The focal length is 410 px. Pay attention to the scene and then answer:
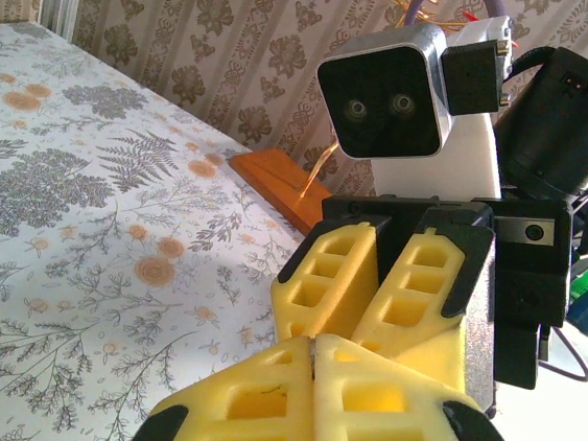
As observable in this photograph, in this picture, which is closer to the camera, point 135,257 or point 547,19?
point 135,257

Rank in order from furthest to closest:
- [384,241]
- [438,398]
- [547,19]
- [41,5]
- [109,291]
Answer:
1. [41,5]
2. [547,19]
3. [109,291]
4. [384,241]
5. [438,398]

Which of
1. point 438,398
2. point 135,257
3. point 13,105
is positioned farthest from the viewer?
point 13,105

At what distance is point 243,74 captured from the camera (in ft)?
2.339

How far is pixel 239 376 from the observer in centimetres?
7.4

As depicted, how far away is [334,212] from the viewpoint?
0.570 feet

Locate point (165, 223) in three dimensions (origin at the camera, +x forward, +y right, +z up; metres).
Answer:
(0.479, -0.149, -0.003)

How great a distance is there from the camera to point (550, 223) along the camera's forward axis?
0.140 meters

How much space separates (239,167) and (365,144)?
49.1 centimetres

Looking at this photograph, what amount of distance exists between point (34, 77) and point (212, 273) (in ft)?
1.299

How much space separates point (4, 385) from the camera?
0.288m

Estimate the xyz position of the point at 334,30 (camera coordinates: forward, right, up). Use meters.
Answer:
(0.641, 0.065, 0.304)

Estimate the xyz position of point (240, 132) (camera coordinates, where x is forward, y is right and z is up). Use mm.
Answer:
(765, -100, 166)

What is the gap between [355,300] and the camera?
132 millimetres

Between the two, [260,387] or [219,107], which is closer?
[260,387]

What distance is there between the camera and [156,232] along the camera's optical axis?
46.1 cm

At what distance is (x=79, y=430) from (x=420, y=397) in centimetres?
30.3

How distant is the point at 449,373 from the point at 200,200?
472 mm

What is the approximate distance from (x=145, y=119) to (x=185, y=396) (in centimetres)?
62.5

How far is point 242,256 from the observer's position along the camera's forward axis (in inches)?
19.56

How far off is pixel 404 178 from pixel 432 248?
1.95 inches

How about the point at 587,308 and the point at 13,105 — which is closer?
the point at 13,105

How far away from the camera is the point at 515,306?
0.147 m
